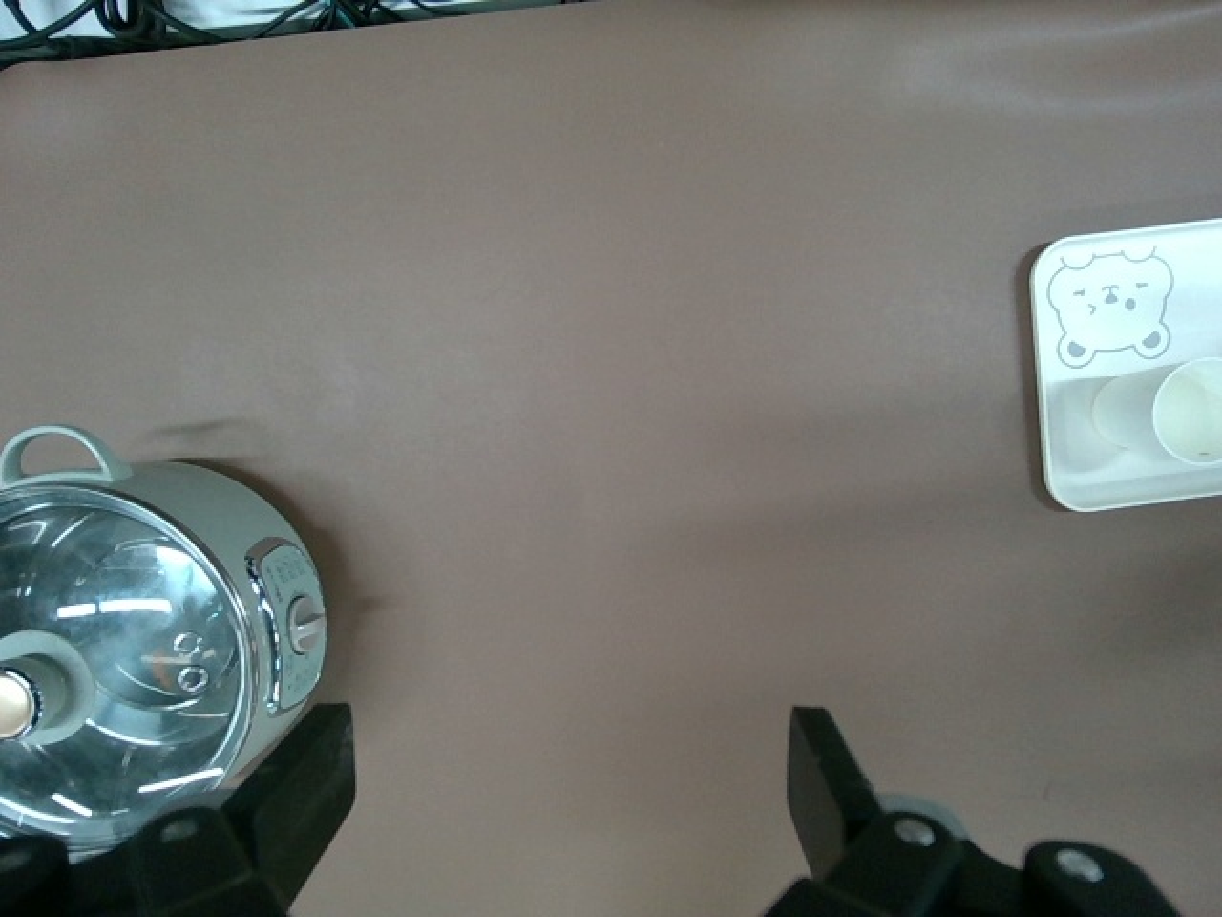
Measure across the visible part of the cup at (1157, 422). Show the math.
Real span ≈ 6.5 cm
Endpoints: (1157, 367), (1157, 453)
Span in pixels = 453 - 367 = 86 px
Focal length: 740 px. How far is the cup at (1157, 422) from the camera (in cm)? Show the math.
Distance from the camera = focal length × real span / span in pixels = 740 × 6.5 / 86 = 55.9 cm
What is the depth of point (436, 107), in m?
0.58
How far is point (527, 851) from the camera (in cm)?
62.6
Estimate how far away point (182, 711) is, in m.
0.51
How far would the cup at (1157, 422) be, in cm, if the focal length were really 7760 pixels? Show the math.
Distance from the camera = focal length × real span / span in pixels = 7760 × 6.5 / 86 = 586.5 cm
